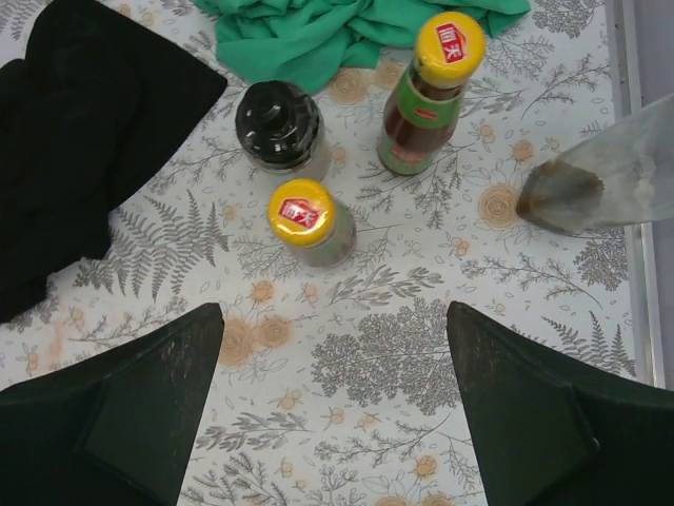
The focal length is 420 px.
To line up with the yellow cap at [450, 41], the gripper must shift right.
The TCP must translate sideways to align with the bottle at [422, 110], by two inches right.
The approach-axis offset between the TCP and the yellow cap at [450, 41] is five inches.
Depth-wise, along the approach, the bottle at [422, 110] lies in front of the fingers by five inches.
